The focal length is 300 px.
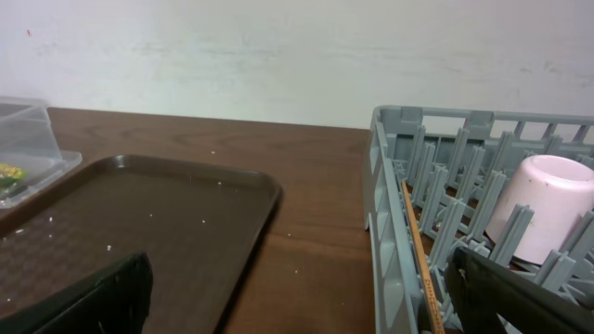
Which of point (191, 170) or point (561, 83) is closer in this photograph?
point (191, 170)

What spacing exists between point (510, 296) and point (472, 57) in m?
0.56

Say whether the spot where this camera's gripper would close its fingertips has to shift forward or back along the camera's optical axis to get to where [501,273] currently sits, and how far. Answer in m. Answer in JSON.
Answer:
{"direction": "back", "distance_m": 0.022}

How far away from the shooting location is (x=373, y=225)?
301mm

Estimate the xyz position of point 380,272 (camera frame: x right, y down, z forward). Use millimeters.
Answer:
(69, 86, 241)

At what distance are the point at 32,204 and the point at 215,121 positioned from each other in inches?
13.45

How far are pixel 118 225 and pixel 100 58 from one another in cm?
45.8

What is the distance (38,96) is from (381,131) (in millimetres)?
809

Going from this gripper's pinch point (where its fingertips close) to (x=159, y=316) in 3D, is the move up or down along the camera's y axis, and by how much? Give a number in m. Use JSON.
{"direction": "down", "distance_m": 0.096}

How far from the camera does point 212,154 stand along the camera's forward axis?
514mm

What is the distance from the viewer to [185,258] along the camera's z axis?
31.4cm

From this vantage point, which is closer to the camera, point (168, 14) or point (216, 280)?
point (216, 280)

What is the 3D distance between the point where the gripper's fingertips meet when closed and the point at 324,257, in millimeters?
236

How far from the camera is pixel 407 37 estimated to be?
51.5 centimetres

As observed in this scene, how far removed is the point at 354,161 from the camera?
19.50 inches

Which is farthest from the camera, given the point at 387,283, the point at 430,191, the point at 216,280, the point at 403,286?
the point at 430,191

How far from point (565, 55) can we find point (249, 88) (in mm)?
547

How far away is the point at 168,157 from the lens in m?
0.50

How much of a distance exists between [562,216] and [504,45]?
0.36 meters

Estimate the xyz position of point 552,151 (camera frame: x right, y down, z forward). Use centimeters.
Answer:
(33.2, -1.8, 38.3)

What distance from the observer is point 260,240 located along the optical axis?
1.117 feet

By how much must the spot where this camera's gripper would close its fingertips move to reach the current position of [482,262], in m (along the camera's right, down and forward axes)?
(0.050, -0.009, -0.016)

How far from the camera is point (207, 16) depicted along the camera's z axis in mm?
556

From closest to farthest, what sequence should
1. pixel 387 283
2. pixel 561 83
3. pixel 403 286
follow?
pixel 403 286
pixel 387 283
pixel 561 83

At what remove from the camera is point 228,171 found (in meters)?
0.45

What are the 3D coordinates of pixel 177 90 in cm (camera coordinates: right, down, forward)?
(-24.8, -16.0, 64.0)

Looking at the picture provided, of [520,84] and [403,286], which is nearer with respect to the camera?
[403,286]
